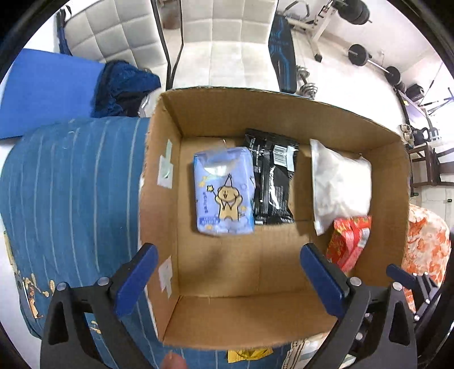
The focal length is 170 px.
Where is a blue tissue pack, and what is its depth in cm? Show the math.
Pixel: (224, 180)
Endpoints: (223, 149), (227, 233)
Apparent span = sqrt((227 - 223)^2 + (233 - 149)^2) = 84 px
Actual span ≈ 9.5 cm
Depth = focal length * actual span / apparent span = 170 * 9.5 / 84 = 19.2 cm
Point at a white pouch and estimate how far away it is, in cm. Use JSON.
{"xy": [341, 181], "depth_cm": 18.9}
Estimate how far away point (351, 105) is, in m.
1.066
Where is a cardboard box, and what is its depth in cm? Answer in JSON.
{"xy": [238, 291], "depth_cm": 23.1}
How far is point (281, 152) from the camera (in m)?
0.226
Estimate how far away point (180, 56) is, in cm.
56.1
